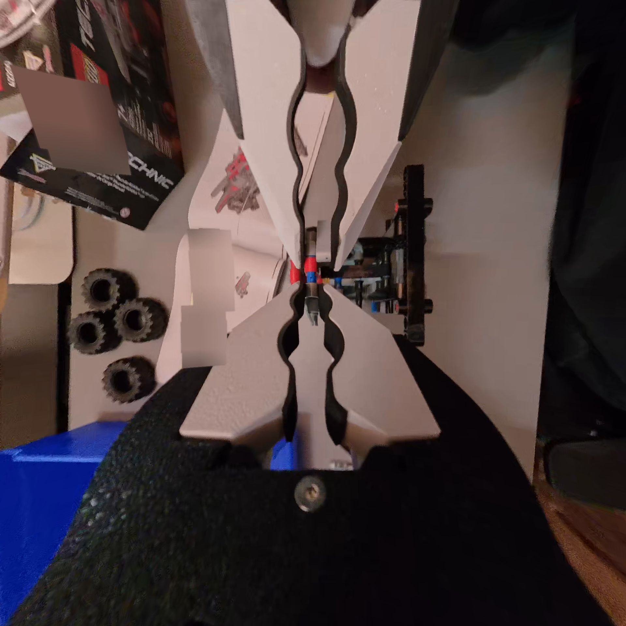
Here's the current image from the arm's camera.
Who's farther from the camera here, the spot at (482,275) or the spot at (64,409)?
the spot at (64,409)

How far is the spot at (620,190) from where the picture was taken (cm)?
roughly 20.4 cm

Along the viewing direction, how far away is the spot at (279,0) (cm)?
roughly 9.7 cm

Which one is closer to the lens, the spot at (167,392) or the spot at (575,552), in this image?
the spot at (167,392)

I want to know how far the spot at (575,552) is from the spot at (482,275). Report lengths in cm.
roughly 75.8 cm

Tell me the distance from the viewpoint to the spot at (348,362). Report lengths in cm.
roughly 8.5 cm

